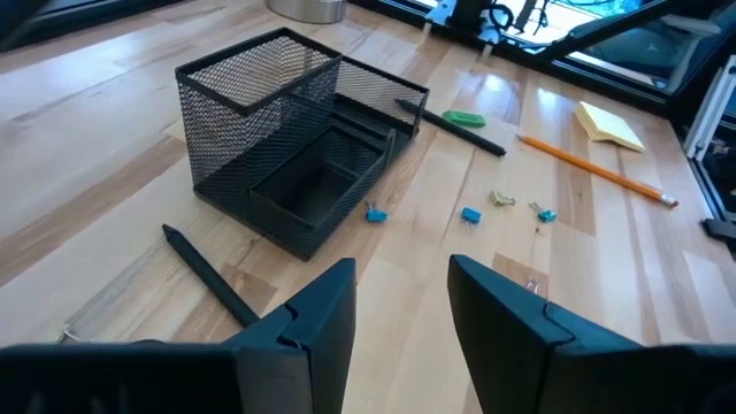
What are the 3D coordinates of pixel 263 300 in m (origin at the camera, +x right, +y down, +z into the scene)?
(-0.067, 0.056, 0.233)

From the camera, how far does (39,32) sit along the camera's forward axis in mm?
375

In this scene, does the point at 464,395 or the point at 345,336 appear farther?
the point at 464,395

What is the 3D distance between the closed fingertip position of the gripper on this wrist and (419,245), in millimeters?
185

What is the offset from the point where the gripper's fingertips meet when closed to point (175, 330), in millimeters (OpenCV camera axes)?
(-120, 49, 99)

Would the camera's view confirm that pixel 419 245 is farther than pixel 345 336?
Yes

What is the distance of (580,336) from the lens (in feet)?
0.20

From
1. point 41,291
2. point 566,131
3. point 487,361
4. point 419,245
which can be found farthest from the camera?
point 566,131

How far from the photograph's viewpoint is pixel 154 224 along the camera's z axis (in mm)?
254

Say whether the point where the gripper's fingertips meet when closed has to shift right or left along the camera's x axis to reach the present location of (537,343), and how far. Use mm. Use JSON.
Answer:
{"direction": "right", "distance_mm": 17}

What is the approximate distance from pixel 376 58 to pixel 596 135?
0.31 m

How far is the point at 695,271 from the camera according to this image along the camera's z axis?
0.34m

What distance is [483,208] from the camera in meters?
0.34

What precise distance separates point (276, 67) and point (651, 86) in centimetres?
62.9

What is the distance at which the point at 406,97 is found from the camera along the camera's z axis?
1.239ft

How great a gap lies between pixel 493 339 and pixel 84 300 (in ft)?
0.76

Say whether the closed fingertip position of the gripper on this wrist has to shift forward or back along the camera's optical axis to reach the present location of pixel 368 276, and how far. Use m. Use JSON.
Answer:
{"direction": "forward", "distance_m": 0.152}

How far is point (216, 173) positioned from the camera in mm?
251

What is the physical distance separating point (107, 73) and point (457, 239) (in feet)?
1.22

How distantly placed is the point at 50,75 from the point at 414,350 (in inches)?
15.85

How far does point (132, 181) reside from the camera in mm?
276

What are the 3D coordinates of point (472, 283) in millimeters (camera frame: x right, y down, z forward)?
(23, 17, 85)

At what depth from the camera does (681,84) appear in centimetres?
56.2

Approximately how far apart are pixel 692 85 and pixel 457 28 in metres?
0.36

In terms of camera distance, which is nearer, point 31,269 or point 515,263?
point 31,269

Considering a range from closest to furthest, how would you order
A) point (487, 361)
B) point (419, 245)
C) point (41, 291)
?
point (487, 361), point (41, 291), point (419, 245)

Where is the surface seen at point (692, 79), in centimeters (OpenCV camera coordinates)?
(47.7, -19.3, 54.5)
